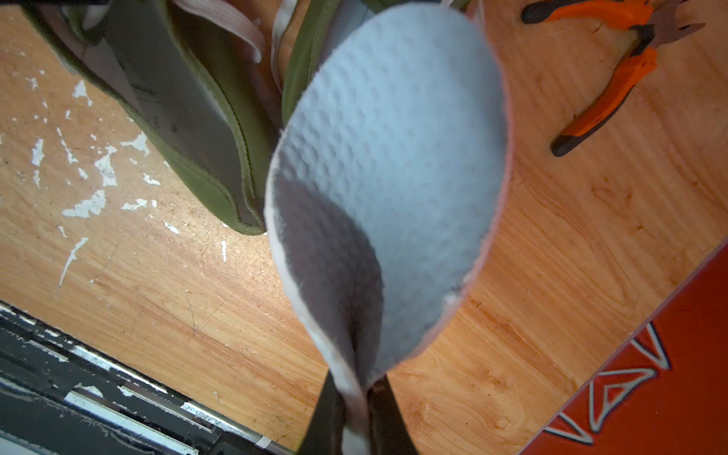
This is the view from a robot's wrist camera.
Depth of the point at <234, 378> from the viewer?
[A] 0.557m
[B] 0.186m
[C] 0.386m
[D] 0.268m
D
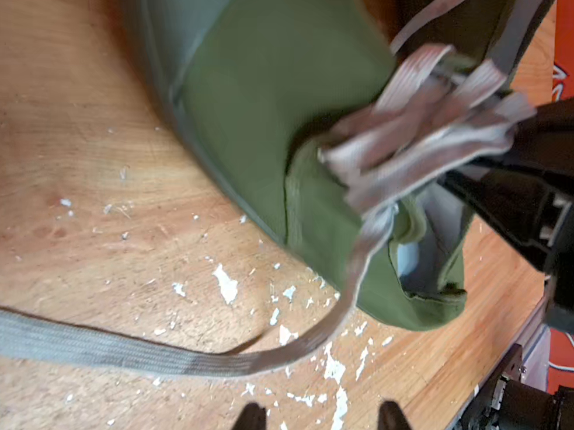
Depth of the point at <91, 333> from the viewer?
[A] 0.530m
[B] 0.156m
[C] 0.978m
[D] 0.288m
B
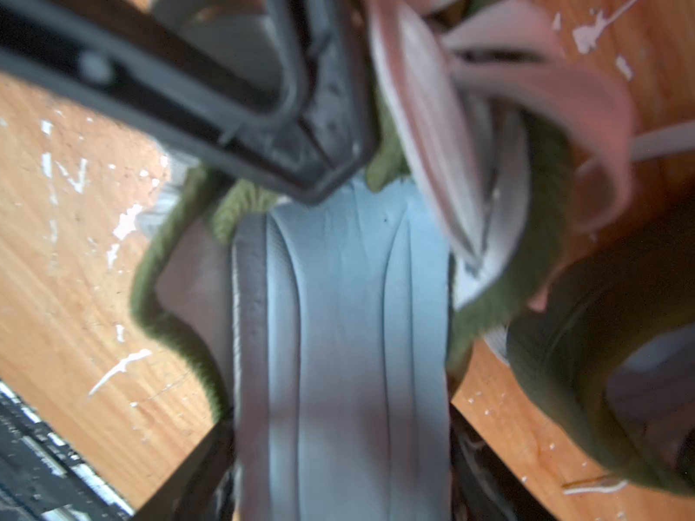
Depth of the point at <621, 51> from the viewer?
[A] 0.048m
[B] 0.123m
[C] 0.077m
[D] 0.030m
B
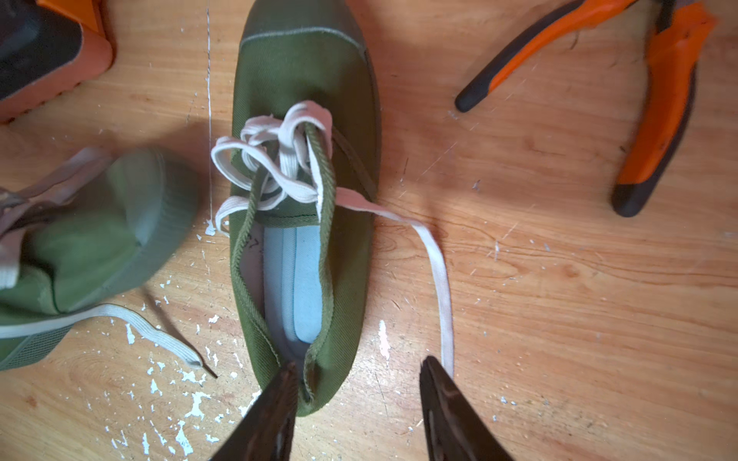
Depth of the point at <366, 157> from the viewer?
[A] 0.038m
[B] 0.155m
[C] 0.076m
B
